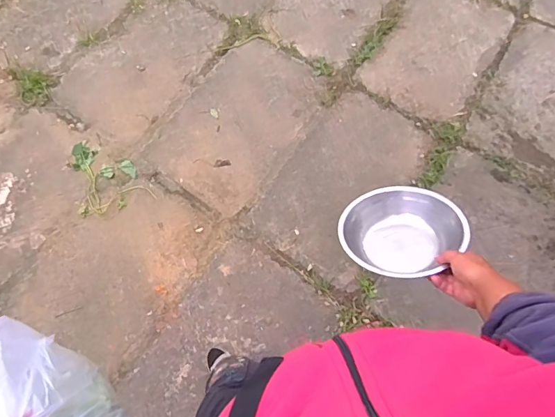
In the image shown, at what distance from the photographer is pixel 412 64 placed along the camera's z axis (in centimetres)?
188.2

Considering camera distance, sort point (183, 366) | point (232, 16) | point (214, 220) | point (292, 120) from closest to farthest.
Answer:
point (183, 366)
point (214, 220)
point (292, 120)
point (232, 16)

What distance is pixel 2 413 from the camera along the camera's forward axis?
1.405 feet

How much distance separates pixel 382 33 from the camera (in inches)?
75.84

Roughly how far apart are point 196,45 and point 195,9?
0.215m

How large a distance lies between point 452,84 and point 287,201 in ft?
3.064

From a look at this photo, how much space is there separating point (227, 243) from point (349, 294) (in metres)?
0.478

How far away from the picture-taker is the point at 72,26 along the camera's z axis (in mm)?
1898

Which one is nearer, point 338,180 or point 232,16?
point 338,180

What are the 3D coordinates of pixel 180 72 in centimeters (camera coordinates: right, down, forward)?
(-44.0, -61.1, 181.9)

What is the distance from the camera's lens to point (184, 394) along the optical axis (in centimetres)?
134.1

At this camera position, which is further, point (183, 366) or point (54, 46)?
point (54, 46)

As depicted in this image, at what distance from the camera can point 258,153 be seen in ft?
5.494

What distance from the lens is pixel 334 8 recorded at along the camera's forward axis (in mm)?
2016

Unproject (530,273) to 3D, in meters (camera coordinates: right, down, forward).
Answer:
(0.903, 0.231, 1.553)

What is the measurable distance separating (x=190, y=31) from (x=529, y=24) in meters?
1.581

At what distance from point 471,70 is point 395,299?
112.5cm

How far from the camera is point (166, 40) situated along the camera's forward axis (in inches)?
74.54

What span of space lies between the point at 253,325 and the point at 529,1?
6.482 ft

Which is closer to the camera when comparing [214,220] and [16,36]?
[214,220]

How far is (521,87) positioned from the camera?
186.7cm

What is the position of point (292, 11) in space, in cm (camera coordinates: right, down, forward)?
(7.0, -95.8, 200.1)

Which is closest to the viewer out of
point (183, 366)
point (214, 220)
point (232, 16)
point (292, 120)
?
point (183, 366)
